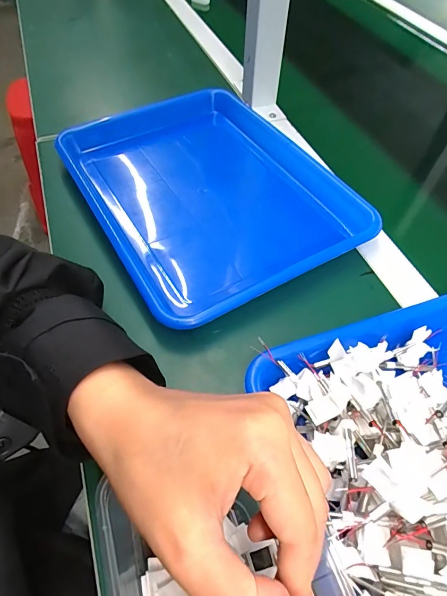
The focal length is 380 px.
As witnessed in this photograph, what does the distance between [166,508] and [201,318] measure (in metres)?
0.18

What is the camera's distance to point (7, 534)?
0.708 feet

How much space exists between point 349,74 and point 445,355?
55.7cm

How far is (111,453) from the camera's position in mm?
163

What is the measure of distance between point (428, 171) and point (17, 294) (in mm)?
870

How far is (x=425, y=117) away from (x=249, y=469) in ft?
2.79

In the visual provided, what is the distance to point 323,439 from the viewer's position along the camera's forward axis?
22.9 cm

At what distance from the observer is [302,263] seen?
345mm

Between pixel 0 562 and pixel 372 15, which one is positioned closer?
pixel 0 562

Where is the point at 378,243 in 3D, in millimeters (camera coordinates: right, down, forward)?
(159, -56, 389)

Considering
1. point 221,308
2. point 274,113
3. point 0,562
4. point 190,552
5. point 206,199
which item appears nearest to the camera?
point 190,552

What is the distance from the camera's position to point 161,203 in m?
0.43

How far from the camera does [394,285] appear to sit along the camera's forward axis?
0.41 meters

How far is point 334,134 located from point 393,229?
31.8cm

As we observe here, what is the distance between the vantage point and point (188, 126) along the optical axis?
20.61 inches

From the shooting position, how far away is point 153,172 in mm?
454

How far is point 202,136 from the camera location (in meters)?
0.52

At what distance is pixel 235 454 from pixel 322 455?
0.10 meters

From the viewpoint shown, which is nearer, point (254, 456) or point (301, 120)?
point (254, 456)

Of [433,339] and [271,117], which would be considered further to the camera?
[271,117]

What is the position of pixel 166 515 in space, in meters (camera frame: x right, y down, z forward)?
(-0.021, 0.082, 0.143)

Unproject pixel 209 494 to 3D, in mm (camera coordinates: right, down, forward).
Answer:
(-5, 76, 146)

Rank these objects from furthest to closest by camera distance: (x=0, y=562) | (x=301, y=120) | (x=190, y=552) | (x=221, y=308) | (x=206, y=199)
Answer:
(x=301, y=120)
(x=206, y=199)
(x=221, y=308)
(x=0, y=562)
(x=190, y=552)
